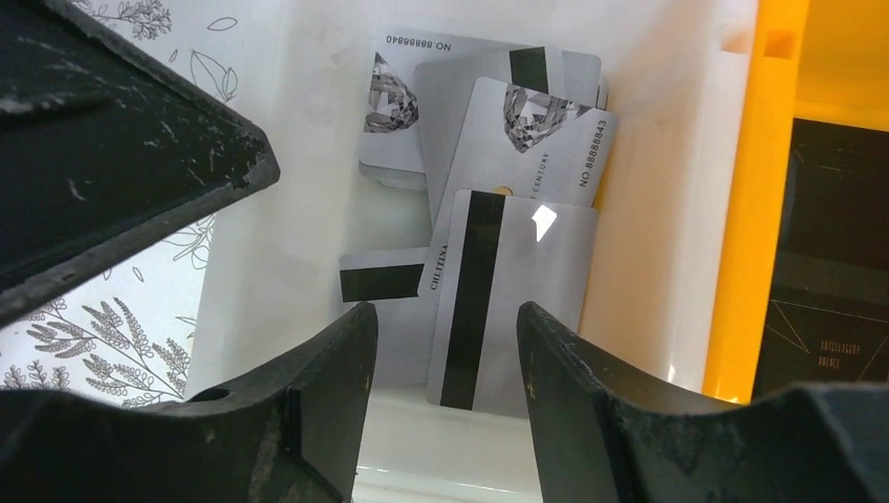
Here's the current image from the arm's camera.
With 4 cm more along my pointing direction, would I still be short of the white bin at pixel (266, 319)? no
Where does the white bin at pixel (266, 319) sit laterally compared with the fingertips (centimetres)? left: 7.4 cm
